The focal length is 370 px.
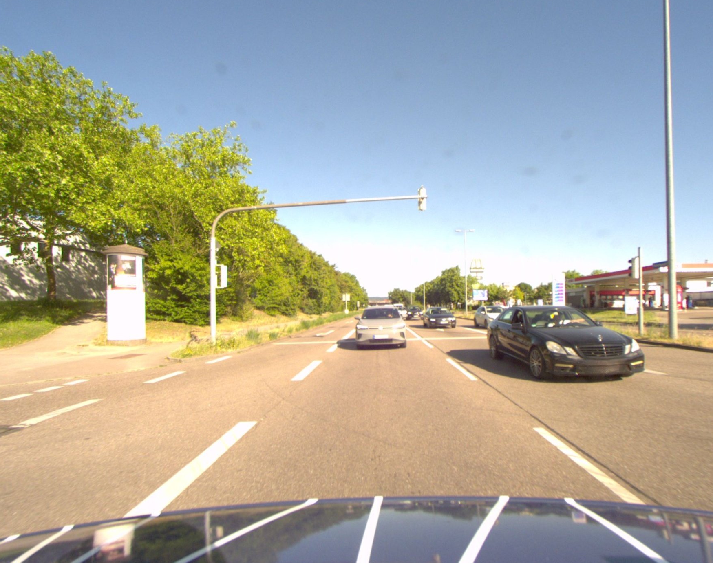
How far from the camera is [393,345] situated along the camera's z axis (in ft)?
50.7

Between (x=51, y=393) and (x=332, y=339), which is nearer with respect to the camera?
(x=51, y=393)

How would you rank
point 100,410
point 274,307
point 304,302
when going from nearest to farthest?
point 100,410
point 274,307
point 304,302

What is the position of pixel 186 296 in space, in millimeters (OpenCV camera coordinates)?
(-10467, 1028, 23860)

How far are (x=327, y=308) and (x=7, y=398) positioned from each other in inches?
2472

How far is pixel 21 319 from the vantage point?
849 inches

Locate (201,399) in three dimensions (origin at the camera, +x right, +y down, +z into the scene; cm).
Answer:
(-297, 230, 724)

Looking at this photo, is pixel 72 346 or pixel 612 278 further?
pixel 612 278

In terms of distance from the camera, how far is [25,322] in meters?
21.2

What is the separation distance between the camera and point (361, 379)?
8.55 meters

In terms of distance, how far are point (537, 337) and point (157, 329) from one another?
18692 mm

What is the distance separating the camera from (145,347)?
635 inches

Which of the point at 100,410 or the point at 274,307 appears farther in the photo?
the point at 274,307

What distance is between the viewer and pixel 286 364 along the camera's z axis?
1133 centimetres

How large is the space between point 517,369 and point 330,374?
4503mm

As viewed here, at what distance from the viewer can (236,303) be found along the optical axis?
92.6 ft

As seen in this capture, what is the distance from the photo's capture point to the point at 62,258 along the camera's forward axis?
141 feet

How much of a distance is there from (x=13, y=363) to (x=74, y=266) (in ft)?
126

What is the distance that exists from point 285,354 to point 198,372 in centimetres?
407

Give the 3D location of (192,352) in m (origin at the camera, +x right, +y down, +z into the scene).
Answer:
(-5.51, 2.45, 12.83)

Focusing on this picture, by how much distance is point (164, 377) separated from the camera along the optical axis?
32.6ft

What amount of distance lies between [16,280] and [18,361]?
32667 mm

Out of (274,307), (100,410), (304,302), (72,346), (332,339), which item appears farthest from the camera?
(304,302)
